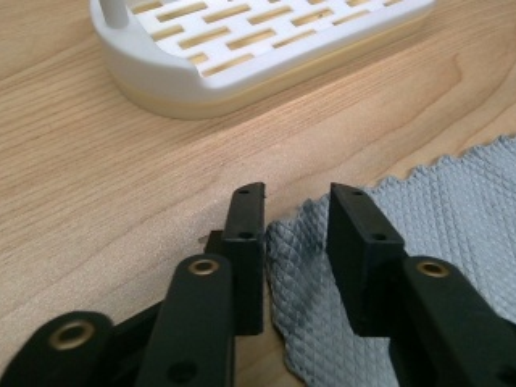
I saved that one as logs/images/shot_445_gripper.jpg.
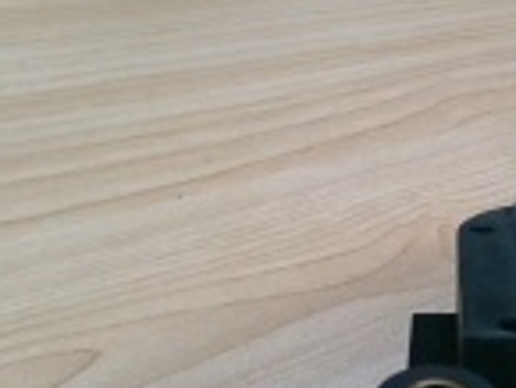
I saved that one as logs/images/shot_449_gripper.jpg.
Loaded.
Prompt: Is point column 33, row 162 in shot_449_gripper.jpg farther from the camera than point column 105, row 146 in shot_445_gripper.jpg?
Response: yes

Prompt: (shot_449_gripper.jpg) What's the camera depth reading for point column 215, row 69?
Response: 28.6 cm

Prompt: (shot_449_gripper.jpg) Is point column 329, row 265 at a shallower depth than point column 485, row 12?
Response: yes

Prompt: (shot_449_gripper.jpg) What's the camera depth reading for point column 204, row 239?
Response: 22.7 cm

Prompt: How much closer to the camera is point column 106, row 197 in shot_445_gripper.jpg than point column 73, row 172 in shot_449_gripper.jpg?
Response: 12.9 cm

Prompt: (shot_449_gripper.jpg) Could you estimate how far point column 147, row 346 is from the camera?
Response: 20.0 cm

